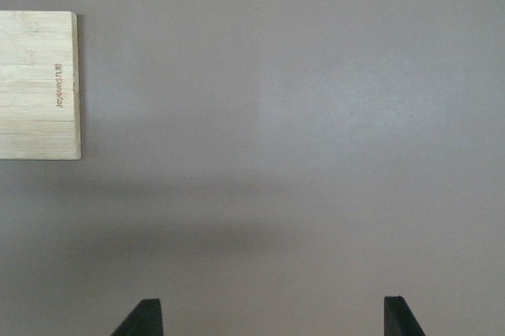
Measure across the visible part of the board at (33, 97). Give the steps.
True span ≈ 23.8 cm
Endpoints: (33, 11), (33, 159)
Apparent span = 159 − 11 = 148 px
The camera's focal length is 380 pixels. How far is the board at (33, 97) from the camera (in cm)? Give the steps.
Distance = focal length × true span / apparent span = 380 × 23.8 / 148 = 61.1 cm
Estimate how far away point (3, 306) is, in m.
0.650
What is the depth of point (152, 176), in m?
0.630
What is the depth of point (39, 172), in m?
0.630
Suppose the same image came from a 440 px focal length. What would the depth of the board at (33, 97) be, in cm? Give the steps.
Distance = focal length × true span / apparent span = 440 × 23.8 / 148 = 70.8 cm
